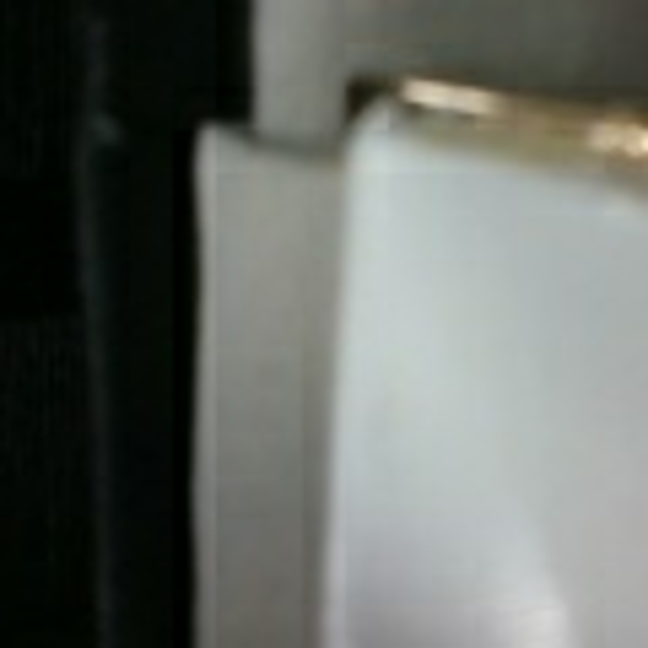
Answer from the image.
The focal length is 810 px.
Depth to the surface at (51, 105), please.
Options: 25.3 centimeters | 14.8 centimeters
14.8 centimeters

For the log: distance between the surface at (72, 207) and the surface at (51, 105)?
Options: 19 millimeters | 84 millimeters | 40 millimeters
19 millimeters

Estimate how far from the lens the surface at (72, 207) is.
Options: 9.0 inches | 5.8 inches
5.8 inches

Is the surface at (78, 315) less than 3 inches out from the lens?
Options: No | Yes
No

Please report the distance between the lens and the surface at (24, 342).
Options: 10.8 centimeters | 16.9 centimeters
16.9 centimeters

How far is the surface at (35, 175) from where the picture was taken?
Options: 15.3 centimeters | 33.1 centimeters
15.3 centimeters

